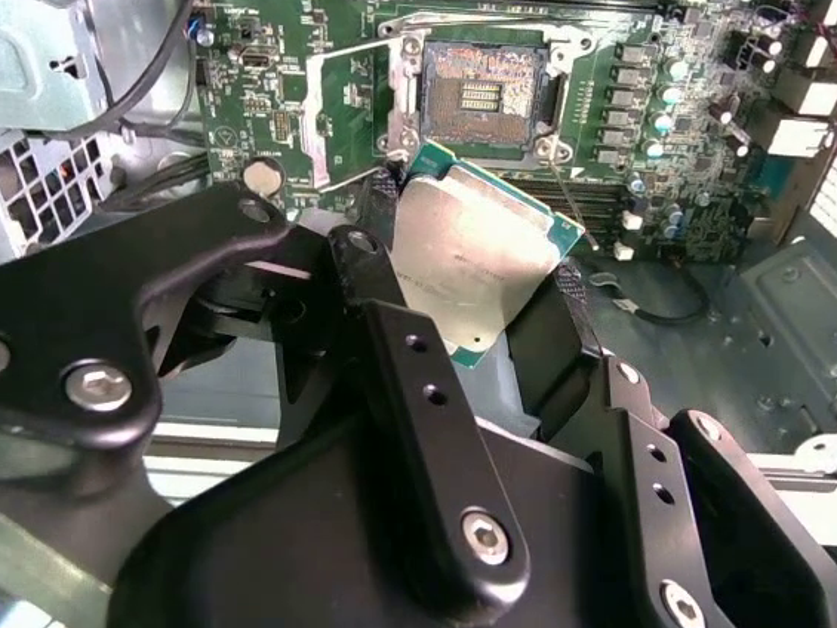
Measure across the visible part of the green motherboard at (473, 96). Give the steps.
Real size ≈ 28.6 cm
Edges: (202, 96), (772, 96)
Size in the image = 772 - 202 = 570 px
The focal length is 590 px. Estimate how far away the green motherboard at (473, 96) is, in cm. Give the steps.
Depth = focal length · real size / size in the image = 590 · 28.6 / 570 = 29.6 cm
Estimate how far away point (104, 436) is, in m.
0.058
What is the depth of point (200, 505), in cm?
6.1
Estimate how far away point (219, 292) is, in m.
0.104
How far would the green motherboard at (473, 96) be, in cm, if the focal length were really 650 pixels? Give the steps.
Depth = focal length · real size / size in the image = 650 · 28.6 / 570 = 32.6 cm
